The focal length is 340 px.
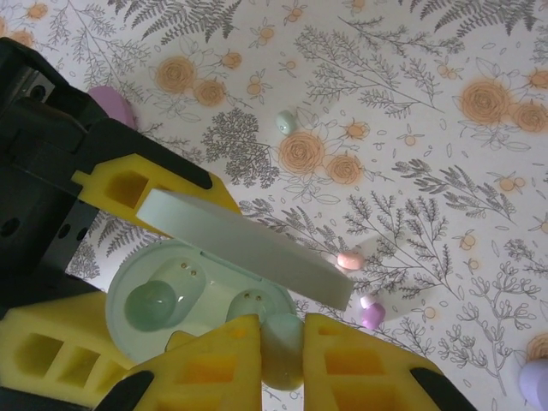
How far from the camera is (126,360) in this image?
0.098m

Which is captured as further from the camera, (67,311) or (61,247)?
(61,247)

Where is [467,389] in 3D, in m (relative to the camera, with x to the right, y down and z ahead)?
(0.150, 0.145, 0.260)

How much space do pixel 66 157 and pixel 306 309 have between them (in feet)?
0.748

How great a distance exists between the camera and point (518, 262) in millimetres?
274

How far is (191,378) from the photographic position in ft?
0.231

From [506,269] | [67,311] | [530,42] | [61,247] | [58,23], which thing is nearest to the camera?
[67,311]

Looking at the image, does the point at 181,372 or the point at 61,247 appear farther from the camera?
the point at 61,247

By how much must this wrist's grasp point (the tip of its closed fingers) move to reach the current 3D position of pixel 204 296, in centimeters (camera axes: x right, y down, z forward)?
(-2.3, -0.8, 0.7)

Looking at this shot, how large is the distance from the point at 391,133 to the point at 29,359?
0.961ft

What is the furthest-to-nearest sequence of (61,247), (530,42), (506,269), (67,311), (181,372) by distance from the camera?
(530,42)
(506,269)
(61,247)
(67,311)
(181,372)

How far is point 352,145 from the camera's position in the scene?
30.3 centimetres

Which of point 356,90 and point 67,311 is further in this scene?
point 356,90

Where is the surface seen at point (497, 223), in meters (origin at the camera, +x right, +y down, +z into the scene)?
(0.187, 0.016, 0.281)

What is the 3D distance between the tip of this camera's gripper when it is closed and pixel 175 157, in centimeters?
6.2

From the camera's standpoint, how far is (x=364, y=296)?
273 millimetres

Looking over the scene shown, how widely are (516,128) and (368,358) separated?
314 mm

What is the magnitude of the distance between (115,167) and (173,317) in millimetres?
48

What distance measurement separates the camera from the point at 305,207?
11.61 inches

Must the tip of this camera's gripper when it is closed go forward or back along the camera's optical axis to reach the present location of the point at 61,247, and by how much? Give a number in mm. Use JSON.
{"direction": "forward", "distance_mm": 43}

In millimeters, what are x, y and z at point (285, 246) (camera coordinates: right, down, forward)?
(2, 9, 75)

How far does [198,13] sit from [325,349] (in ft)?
1.190

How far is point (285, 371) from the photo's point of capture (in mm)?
84

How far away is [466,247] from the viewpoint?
0.279m

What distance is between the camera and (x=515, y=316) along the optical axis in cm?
26.7

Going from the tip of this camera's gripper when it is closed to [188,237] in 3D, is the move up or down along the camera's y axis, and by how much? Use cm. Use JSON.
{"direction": "up", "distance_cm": 2.9}

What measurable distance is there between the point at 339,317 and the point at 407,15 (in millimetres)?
291
